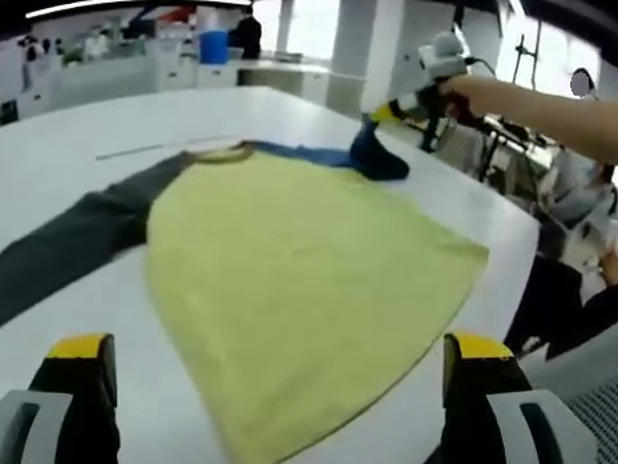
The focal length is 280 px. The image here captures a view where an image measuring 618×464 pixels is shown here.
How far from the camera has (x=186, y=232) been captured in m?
0.279

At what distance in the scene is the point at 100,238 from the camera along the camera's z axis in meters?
0.240

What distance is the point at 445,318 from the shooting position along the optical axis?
9.56 inches

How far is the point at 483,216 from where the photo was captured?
45.1 cm

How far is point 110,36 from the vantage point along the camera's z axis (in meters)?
3.542

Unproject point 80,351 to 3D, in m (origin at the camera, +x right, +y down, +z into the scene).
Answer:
(-0.078, 0.044, 0.068)

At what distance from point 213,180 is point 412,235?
0.913 feet

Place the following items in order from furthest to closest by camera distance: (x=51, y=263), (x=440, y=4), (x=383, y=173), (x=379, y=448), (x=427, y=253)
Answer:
(x=440, y=4) > (x=383, y=173) > (x=427, y=253) > (x=51, y=263) > (x=379, y=448)

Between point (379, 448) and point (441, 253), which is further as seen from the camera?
point (441, 253)

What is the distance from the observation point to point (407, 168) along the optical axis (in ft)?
1.690

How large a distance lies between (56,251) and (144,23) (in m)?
6.321

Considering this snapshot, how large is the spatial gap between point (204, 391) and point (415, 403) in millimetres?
151

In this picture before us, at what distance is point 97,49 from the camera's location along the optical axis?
10.882 feet

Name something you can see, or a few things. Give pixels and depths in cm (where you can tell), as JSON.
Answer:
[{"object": "white table", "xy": [0, 185]}, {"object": "blue sleeve", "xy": [379, 157], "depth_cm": 48.9}, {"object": "grey sleeve", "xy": [40, 265], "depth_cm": 19.1}]

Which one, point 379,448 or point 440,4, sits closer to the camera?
point 379,448

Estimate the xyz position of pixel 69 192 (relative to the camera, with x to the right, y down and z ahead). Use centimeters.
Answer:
(-34.3, -5.4, 29.5)

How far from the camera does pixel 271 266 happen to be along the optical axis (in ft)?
0.875

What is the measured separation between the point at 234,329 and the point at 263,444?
0.094 metres
